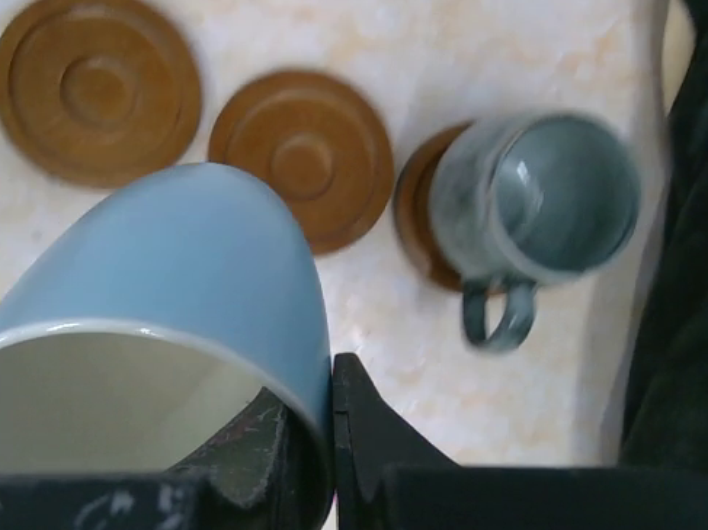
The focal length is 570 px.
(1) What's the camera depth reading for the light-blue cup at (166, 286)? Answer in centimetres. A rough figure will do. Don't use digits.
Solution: ten centimetres
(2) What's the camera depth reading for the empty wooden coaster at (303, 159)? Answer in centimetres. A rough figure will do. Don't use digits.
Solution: thirty-three centimetres
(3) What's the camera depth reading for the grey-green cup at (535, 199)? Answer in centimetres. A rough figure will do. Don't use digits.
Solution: thirty-four centimetres
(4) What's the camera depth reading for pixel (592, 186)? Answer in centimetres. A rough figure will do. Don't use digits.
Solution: thirty centimetres
